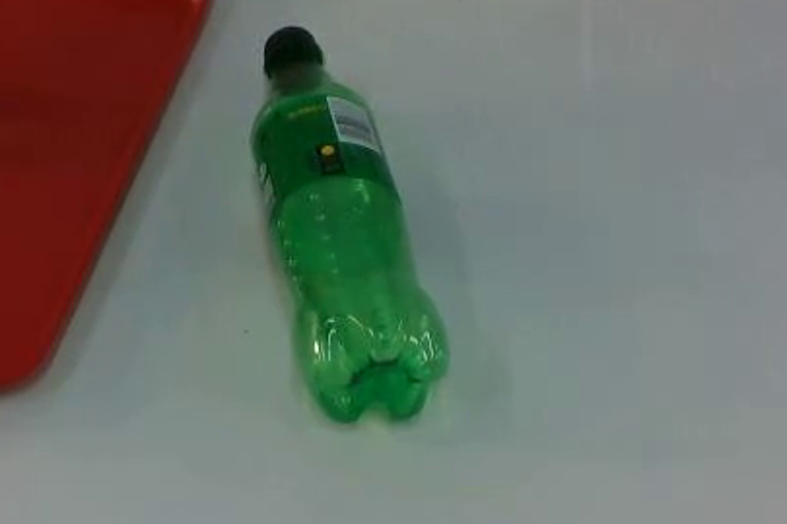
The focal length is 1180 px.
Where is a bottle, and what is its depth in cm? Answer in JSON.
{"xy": [370, 332], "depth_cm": 46.6}
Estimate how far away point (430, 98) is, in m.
0.636
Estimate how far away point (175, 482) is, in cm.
47.9
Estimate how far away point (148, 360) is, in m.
0.522
